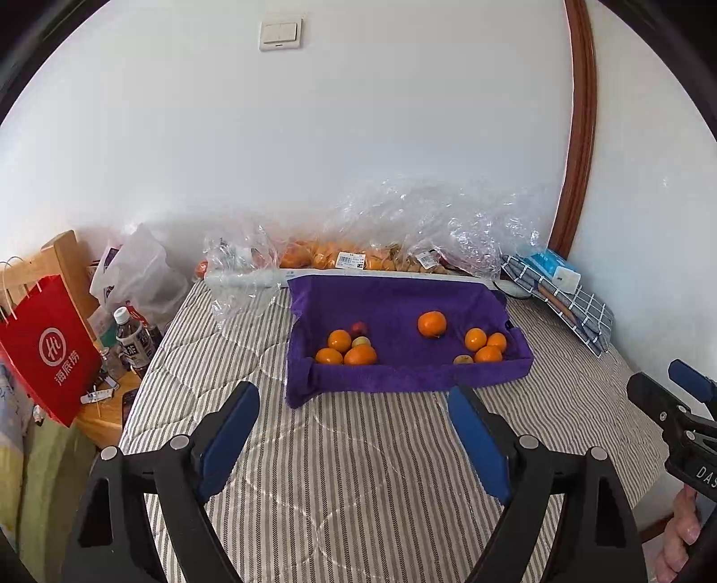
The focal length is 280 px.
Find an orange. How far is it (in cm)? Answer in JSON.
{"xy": [431, 322], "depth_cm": 39.5}
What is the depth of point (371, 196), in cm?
55.0
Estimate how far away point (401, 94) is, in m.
0.438
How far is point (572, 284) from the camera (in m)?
0.495
